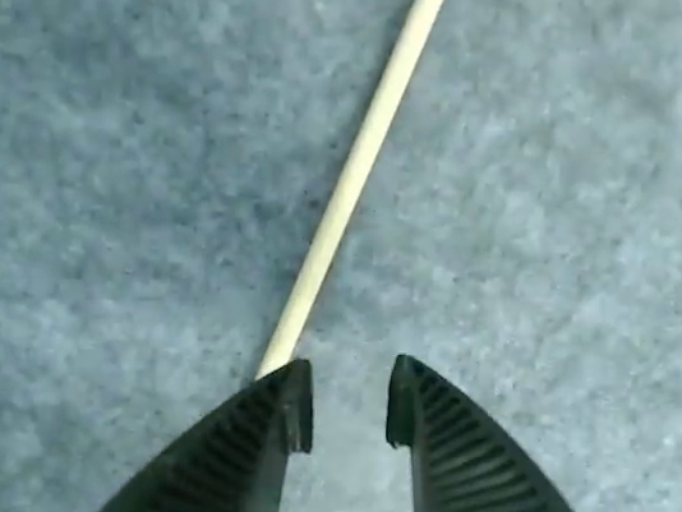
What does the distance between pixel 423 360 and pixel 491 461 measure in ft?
0.16

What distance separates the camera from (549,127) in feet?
0.44

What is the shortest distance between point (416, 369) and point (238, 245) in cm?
4.9

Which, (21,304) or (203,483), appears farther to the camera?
(21,304)

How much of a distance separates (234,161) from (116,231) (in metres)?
0.03

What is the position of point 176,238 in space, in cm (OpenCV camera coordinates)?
(-3.7, -0.4, 13.1)

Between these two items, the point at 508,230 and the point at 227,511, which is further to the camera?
the point at 508,230

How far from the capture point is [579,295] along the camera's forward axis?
0.466 ft

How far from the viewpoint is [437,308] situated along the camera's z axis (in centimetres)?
13.9

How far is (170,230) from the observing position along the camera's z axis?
0.429 feet

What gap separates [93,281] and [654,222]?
134 millimetres

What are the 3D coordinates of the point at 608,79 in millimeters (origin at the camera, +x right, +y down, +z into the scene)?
(62, -41, 134)

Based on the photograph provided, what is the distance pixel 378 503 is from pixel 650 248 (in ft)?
0.31

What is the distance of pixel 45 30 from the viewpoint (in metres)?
0.12

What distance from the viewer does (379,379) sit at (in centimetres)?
14.1

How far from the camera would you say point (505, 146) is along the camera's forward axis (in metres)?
0.13

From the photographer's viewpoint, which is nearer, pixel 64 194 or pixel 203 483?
pixel 203 483

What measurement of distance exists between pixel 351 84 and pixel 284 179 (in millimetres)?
26

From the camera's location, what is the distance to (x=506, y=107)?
0.435 feet

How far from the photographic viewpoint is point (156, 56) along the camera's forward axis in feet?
0.41

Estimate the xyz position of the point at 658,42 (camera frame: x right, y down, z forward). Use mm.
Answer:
(74, -49, 133)
